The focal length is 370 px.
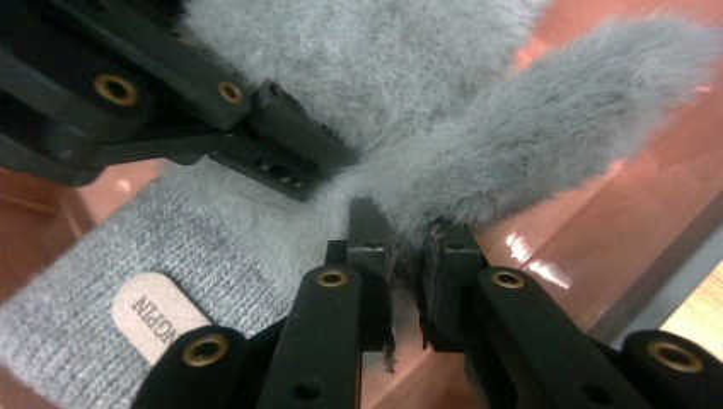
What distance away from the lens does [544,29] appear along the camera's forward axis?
0.183 m

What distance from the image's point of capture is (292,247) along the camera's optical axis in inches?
5.22

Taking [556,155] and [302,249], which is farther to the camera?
[302,249]

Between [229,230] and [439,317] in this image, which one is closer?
[439,317]

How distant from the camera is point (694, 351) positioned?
54 mm

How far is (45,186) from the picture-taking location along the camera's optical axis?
0.553 feet

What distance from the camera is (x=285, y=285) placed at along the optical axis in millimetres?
131

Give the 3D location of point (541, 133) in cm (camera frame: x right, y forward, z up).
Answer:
(4.4, 9.0, 1.7)

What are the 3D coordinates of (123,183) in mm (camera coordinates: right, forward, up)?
(-116, 180, 10)

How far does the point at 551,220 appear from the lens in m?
0.164

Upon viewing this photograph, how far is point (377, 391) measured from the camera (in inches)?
5.26

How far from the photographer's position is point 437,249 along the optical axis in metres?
0.081

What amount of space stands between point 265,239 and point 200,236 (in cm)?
3.5

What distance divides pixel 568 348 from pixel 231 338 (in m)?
0.050

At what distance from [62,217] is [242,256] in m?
0.099

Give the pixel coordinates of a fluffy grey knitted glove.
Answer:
(444, 109)

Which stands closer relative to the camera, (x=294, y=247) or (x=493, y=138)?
(x=493, y=138)

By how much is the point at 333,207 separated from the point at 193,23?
6.7 centimetres
